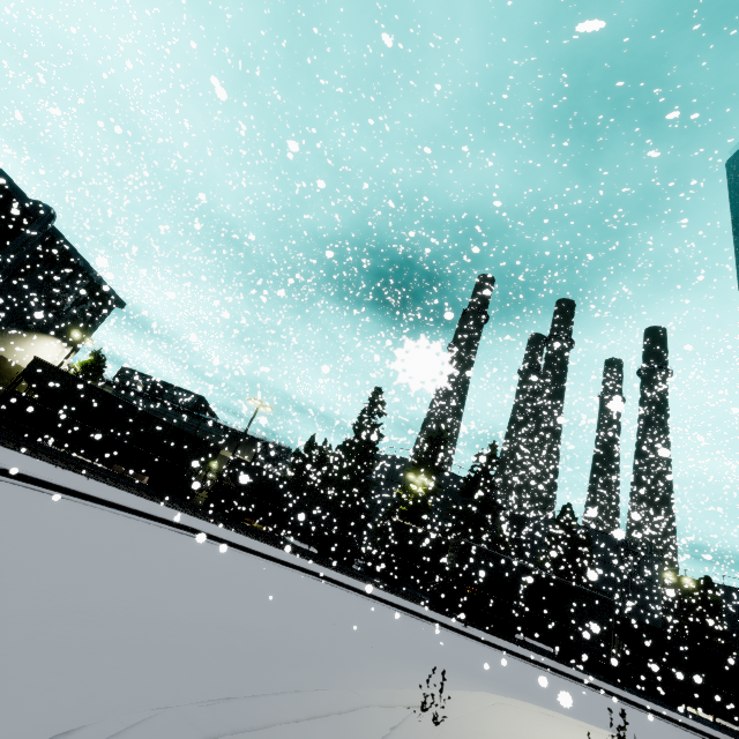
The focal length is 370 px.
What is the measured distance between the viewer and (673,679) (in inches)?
944

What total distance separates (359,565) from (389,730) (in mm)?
33045

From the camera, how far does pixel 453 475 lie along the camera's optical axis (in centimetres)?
4356

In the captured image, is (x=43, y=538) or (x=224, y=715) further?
(x=43, y=538)

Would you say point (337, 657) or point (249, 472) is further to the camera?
point (249, 472)

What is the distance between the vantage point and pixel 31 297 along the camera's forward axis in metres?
32.7

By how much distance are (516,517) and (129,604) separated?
53639 millimetres

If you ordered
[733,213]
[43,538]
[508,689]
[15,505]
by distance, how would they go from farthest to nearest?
[508,689]
[15,505]
[43,538]
[733,213]

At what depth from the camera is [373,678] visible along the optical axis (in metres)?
5.99

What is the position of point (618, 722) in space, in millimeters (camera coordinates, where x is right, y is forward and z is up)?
(8008, 11891, -11352)

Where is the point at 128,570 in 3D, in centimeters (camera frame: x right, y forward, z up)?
(-405, 622, -339)

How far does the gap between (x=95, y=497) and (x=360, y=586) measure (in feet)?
45.6

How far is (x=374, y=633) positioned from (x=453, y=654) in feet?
13.1

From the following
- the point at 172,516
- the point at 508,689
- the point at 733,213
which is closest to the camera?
the point at 733,213

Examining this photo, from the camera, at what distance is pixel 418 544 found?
99.1 ft

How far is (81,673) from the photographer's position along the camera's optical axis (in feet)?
9.63

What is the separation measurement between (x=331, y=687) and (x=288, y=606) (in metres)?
4.27

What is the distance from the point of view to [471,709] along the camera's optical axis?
5320 mm

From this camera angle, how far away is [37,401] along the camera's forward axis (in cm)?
2083

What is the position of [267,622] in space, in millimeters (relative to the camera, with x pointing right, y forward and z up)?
(-1821, 6586, -4518)

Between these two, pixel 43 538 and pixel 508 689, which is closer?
pixel 43 538

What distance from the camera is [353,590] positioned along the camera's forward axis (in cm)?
1758

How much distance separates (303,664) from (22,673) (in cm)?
362
